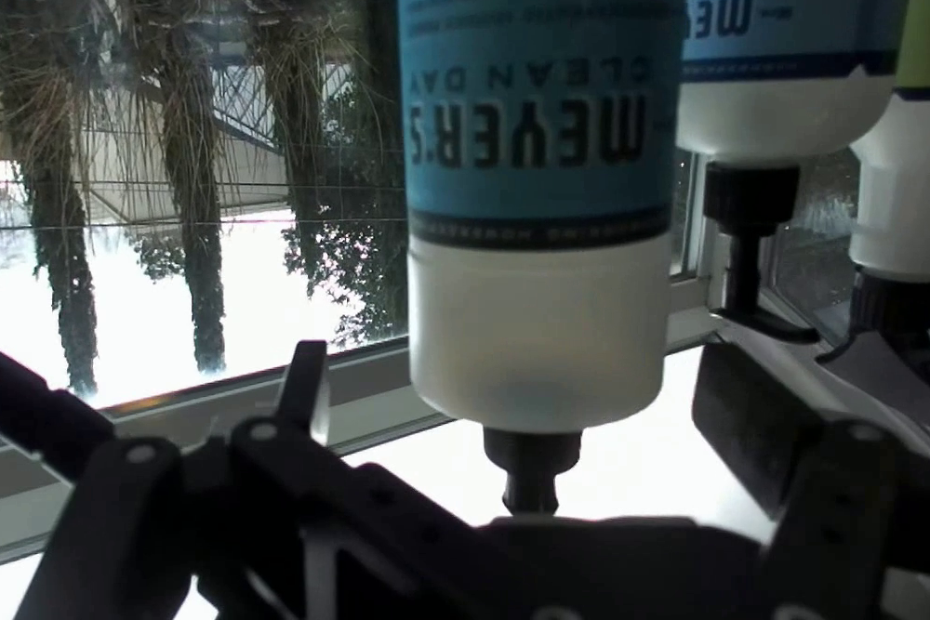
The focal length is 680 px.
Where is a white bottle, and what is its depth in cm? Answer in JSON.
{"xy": [541, 32], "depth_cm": 12.3}
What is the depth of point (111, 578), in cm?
8.2
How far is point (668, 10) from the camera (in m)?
0.130
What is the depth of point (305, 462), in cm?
10.4
